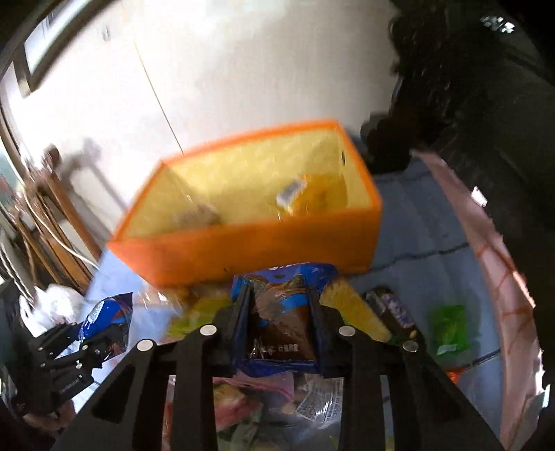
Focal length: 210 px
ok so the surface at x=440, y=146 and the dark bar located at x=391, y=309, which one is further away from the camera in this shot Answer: The surface at x=440, y=146
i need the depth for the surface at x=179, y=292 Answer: 26.0 centimetres
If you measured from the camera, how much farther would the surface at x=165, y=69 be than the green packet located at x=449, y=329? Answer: 13.1 centimetres
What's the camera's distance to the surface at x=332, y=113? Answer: 37.3 centimetres
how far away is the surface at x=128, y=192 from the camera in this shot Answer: 52.1 centimetres
